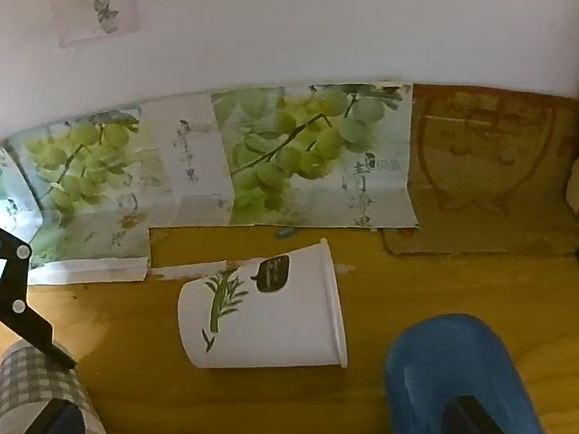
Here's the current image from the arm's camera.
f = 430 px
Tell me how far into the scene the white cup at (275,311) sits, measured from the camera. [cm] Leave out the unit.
20.8
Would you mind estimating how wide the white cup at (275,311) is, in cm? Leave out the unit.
5.6
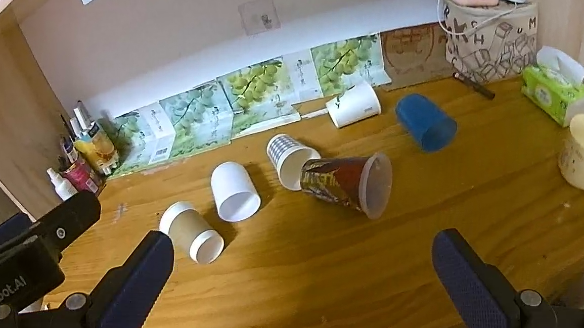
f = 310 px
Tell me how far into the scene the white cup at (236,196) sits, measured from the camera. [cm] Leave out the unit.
44.6
